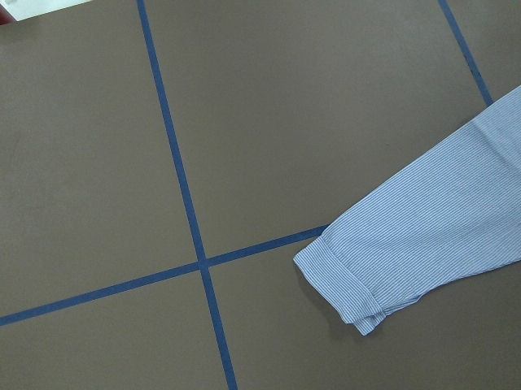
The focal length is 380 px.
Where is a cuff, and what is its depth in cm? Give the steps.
Pixel: (324, 271)
Endpoints: (305, 248), (374, 326)
Apparent size = √((374 − 305)² + (326 − 248)²) = 104 px
True size ≈ 11.3 cm
Depth = focal length × true size / apparent size = 380 × 11.3 / 104 = 41.3 cm
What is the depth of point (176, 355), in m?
0.423
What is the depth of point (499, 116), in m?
0.473
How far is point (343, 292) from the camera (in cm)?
42.2
